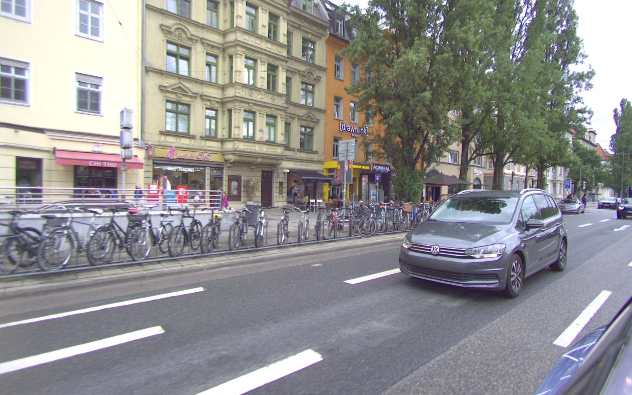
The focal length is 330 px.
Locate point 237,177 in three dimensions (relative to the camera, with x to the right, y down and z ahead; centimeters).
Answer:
(-496, -102, 2174)

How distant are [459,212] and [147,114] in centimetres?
1724

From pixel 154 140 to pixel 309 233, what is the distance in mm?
12387

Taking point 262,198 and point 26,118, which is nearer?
point 26,118

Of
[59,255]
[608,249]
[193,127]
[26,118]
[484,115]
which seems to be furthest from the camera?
[484,115]

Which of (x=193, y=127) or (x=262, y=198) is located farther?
(x=262, y=198)

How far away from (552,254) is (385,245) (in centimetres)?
458

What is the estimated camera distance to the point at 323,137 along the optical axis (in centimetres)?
2674

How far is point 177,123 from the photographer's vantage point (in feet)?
63.9

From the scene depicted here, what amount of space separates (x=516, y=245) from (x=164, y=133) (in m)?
18.5

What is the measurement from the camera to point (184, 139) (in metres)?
19.5

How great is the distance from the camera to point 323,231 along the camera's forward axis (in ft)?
39.4

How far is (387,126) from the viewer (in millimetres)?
20199

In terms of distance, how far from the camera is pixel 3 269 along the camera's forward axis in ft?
19.5

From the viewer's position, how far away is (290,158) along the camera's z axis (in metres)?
24.5

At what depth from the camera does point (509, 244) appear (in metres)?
4.77

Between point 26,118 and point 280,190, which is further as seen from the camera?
point 280,190

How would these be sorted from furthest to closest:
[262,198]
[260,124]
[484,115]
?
[484,115] > [262,198] > [260,124]

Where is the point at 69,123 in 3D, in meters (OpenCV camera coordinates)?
(-11.84, -3.31, 16.00)

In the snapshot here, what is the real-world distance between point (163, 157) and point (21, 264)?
13615 mm

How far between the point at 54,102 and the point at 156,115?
4.59 meters

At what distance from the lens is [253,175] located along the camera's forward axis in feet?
74.0

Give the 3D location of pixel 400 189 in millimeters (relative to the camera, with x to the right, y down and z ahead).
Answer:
(5984, -276, 21959)
